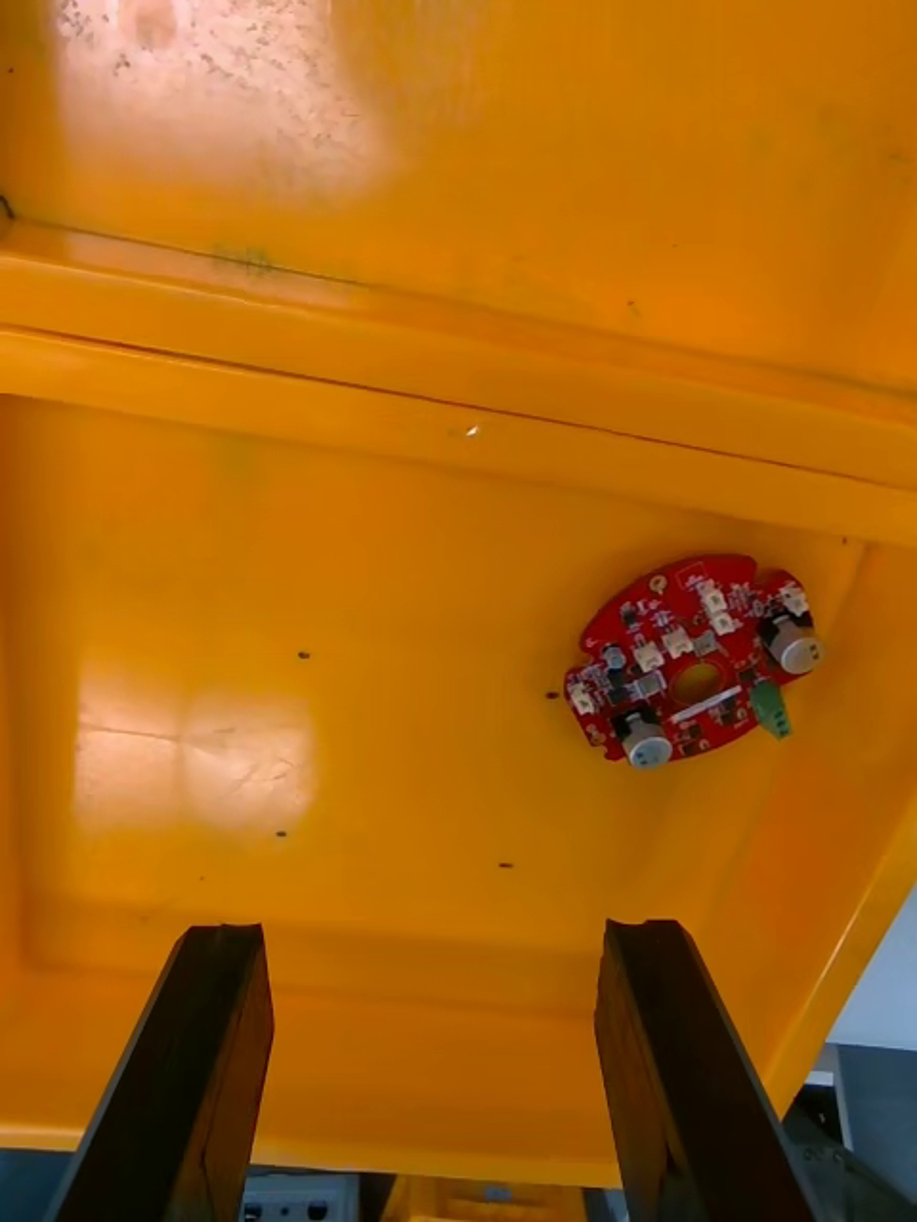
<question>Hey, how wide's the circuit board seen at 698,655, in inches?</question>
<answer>3.4 inches.</answer>
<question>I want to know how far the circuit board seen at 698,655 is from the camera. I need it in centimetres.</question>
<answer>27.1 centimetres.</answer>
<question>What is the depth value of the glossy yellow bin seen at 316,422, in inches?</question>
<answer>7.1 inches.</answer>
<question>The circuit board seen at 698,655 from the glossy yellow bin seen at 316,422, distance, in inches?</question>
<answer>6.5 inches.</answer>
